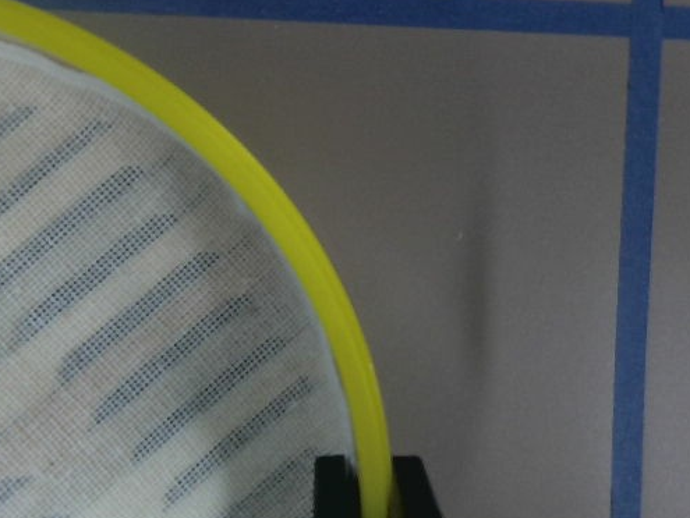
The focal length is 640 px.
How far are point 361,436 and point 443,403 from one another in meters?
0.065

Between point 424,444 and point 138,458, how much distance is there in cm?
8.3

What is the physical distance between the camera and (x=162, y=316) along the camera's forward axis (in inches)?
6.30

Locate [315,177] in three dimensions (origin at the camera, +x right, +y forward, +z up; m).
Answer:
(-0.008, 0.185, 0.023)

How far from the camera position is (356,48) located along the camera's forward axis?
0.602ft

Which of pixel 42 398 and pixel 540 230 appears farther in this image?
pixel 540 230

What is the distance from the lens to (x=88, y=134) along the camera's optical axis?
0.497ft

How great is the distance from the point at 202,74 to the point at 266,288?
6.7cm

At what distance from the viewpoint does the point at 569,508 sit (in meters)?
0.200

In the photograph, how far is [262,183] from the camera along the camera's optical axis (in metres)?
0.130

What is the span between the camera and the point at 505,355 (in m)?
0.194

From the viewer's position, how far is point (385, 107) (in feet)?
0.608

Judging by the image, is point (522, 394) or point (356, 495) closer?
point (356, 495)

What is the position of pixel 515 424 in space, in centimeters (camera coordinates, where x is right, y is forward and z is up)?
(5.1, 19.6, -5.0)

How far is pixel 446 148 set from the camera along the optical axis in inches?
7.40

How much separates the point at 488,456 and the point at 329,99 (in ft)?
0.381

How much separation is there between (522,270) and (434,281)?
2.7 centimetres

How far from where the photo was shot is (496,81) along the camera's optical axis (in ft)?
0.617

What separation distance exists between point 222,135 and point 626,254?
0.130 metres

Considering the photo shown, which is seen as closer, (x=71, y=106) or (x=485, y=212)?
(x=71, y=106)

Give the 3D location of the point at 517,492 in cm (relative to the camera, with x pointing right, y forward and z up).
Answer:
(5.3, 19.8, -7.1)
